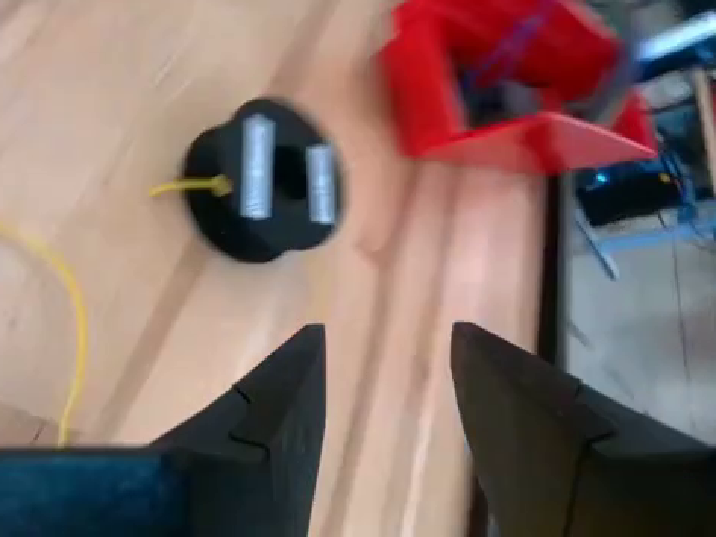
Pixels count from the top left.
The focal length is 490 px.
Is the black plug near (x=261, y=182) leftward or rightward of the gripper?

Left.

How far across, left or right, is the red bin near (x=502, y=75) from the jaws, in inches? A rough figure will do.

Should be 5 in to the right.

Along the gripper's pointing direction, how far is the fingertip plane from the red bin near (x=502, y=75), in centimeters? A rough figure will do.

Estimated 32 cm.

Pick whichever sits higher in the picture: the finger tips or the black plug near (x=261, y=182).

The black plug near (x=261, y=182) is higher in the picture.

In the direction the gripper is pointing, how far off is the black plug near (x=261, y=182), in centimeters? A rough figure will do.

10 cm from the fingertips.

